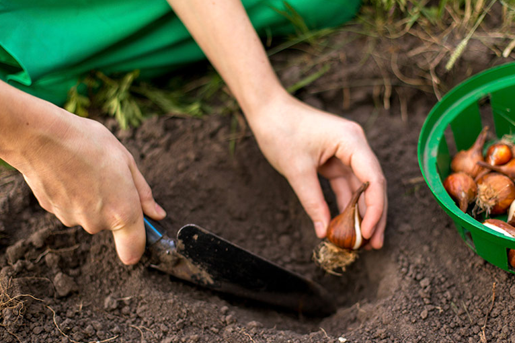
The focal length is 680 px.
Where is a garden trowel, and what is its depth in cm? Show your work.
Position in the image: (232, 270)
Endpoints: (146, 237), (335, 307)
Apparent size = sqrt((335 - 146)^2 + (307 - 237)^2) = 202 px
Real size ≈ 18.0 cm
Depth = focal length * real size / apparent size = 680 * 18.0 / 202 = 60.6 cm
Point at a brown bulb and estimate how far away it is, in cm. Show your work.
Position in the image: (348, 224)
Endpoints: (341, 247), (363, 183)
Apparent size = sqrt((363 - 341)^2 + (247 - 183)^2) = 68 px
Real size ≈ 6.0 cm
Depth = focal length * real size / apparent size = 680 * 6.0 / 68 = 60.0 cm
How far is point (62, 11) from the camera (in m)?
0.647
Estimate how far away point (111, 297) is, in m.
0.593
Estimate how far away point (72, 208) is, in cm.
52.3
